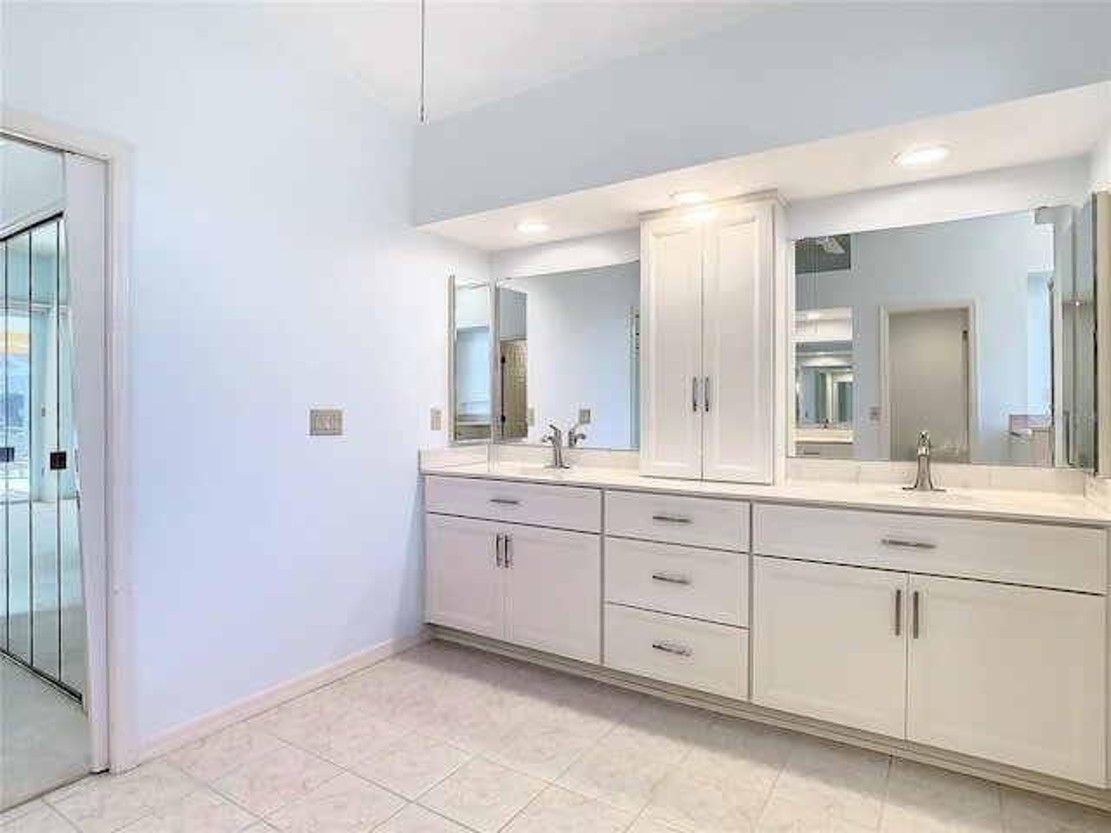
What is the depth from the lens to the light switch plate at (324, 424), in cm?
263.3
